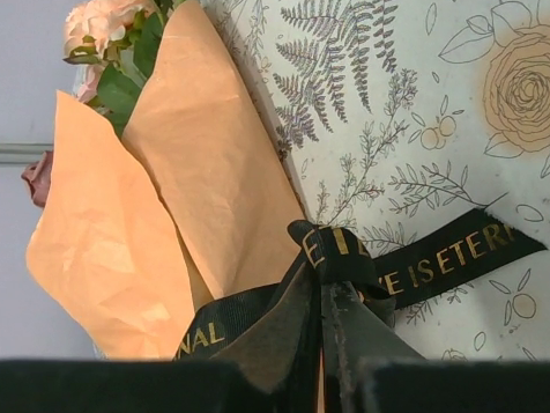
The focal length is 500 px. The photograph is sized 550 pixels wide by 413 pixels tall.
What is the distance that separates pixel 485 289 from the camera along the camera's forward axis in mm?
185

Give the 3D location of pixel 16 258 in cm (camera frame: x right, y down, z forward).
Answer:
(-42.5, 8.7, 86.9)

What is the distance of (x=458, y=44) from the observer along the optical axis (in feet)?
0.630

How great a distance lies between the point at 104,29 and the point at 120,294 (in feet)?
0.711

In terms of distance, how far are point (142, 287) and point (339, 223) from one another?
0.481 ft

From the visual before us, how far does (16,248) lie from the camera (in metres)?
0.876

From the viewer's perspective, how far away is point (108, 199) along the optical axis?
34.0 centimetres

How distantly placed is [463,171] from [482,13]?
60 millimetres

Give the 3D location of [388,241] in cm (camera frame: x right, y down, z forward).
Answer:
(5.3, 1.6, 22.9)

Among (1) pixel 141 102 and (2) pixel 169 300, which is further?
(1) pixel 141 102

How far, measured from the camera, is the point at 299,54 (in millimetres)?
284

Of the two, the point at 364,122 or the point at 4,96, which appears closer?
the point at 364,122

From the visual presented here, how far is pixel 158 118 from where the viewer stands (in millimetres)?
314

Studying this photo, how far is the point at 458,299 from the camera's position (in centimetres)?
19.6

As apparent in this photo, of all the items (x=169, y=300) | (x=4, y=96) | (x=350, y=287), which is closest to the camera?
(x=350, y=287)

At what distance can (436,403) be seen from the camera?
1.24 inches

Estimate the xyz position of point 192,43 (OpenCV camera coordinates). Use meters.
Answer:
(-0.051, -0.102, 0.321)

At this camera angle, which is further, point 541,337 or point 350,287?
point 541,337

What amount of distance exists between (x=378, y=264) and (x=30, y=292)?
78.0cm

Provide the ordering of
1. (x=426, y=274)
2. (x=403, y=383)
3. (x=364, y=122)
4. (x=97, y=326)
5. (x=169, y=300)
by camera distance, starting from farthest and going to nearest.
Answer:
(x=97, y=326), (x=169, y=300), (x=364, y=122), (x=426, y=274), (x=403, y=383)

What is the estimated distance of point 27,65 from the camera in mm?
764

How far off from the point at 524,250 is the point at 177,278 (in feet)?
0.575

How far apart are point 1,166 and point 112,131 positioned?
72.4cm
